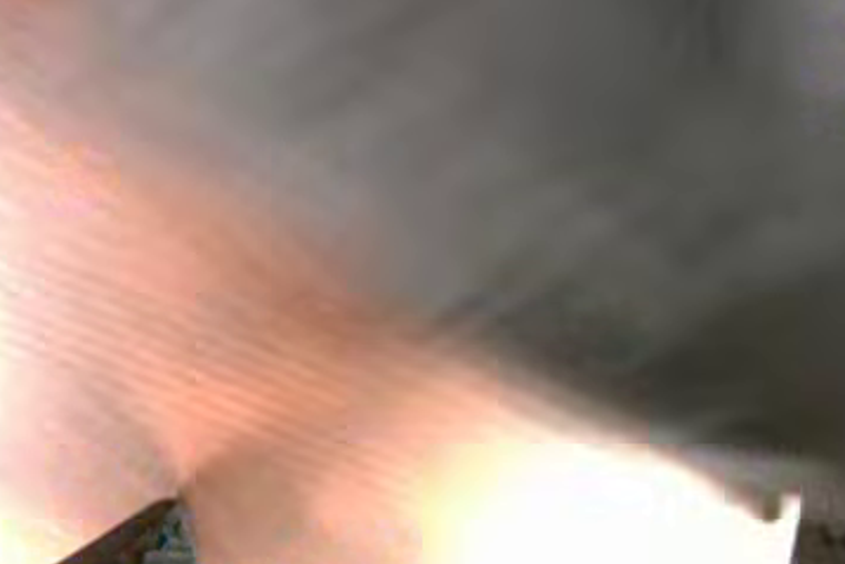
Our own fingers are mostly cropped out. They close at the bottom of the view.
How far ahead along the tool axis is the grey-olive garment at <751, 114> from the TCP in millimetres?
About 9 millimeters
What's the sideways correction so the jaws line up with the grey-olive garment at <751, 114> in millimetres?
28 millimeters right
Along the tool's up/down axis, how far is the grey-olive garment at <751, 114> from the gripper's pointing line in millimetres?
51 millimeters up
